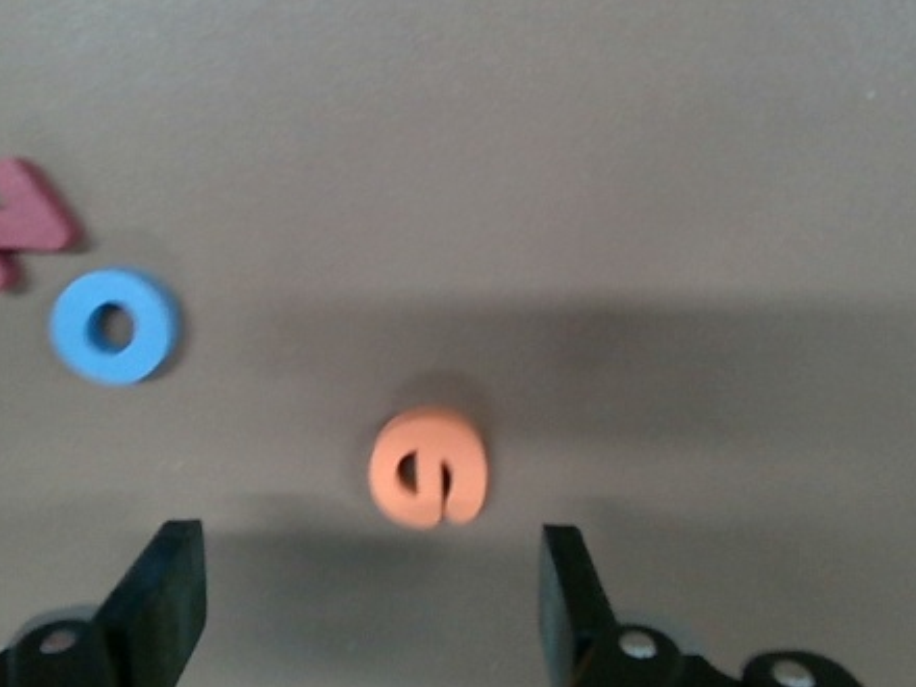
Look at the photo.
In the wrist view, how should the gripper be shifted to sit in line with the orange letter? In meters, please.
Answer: 0.011 meters right and 0.020 meters up, roughly.
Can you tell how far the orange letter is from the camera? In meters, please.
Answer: The camera is 0.178 meters from the orange letter.
